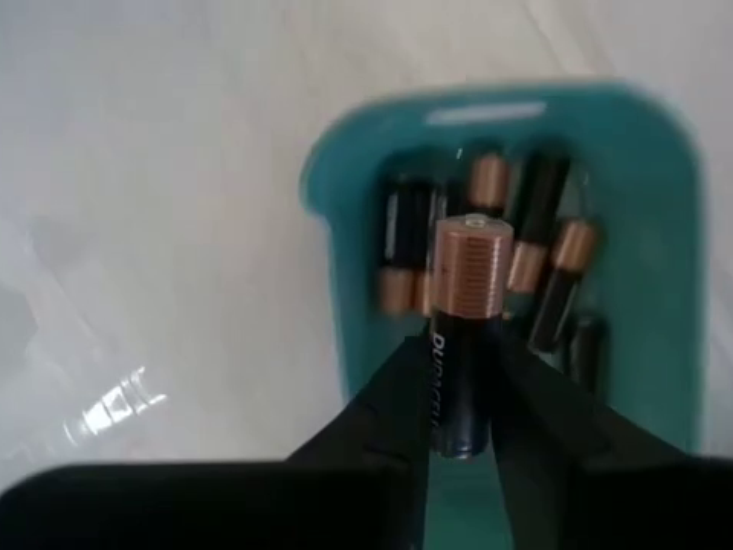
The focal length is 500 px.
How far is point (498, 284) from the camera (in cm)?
9.0
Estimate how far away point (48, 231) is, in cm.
20.2
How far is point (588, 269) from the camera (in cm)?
18.1
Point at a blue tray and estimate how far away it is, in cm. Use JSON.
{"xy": [619, 130], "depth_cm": 14.0}
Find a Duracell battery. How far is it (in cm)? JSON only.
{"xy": [472, 239], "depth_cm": 8.7}
